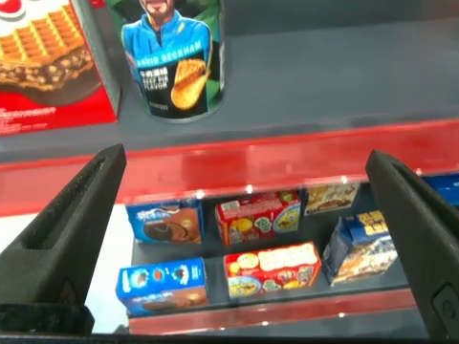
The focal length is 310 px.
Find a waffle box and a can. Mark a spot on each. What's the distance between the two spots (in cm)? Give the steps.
Waffle box: at (9, 49), depth: about 18.5 cm
Can: at (168, 29), depth: about 18.5 cm
Offset across the image: about 9.6 cm
Depth offset = 18.5 - 18.5 = 0.0 cm
Distance = sqrt(offset across the image^2 + depth offset^2) = sqrt(9.6^2 + 0.0^2) = 9.6 cm
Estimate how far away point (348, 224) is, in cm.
44.4
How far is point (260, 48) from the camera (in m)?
0.290
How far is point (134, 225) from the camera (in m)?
0.571
